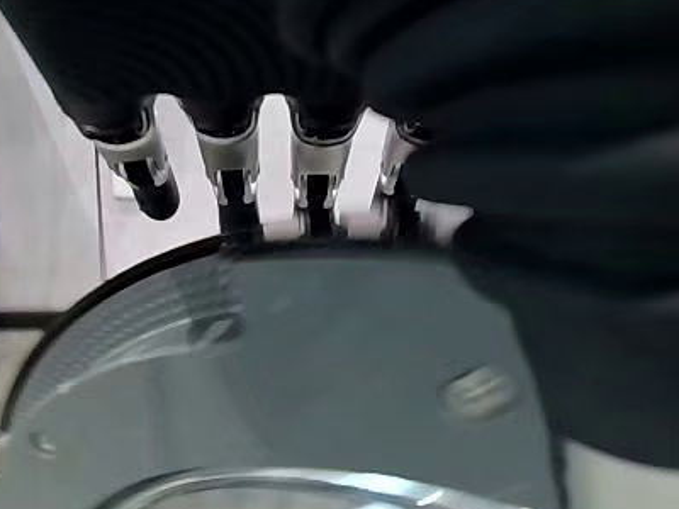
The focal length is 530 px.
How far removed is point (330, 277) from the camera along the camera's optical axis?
127 mm

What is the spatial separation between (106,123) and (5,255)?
1.028 metres

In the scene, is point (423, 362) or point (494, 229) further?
point (423, 362)

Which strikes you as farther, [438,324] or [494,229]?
[438,324]

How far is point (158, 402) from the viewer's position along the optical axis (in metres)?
0.146

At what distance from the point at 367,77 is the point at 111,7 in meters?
0.037

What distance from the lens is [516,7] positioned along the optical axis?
5.3 centimetres

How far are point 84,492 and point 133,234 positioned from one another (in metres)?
0.928

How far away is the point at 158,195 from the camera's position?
0.169m

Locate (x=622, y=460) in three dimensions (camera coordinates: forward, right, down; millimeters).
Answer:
(74, 38, 28)

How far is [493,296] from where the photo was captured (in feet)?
0.254

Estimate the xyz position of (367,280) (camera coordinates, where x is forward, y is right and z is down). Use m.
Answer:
(0.127, 0.006, 0.006)

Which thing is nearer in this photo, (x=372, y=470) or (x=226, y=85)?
(x=226, y=85)

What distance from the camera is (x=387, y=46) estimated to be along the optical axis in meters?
0.064

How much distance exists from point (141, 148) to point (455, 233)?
0.097 metres

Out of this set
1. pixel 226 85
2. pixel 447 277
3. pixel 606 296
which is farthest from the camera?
pixel 447 277

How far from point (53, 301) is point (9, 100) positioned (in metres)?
0.385

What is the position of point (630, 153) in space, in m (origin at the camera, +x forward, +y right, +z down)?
(0.053, 0.026, -0.009)

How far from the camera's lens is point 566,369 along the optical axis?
73 millimetres

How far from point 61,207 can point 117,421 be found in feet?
3.086

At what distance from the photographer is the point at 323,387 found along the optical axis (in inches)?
5.43

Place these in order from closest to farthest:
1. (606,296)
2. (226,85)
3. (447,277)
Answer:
1. (606,296)
2. (226,85)
3. (447,277)

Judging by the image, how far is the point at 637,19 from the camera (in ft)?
0.161
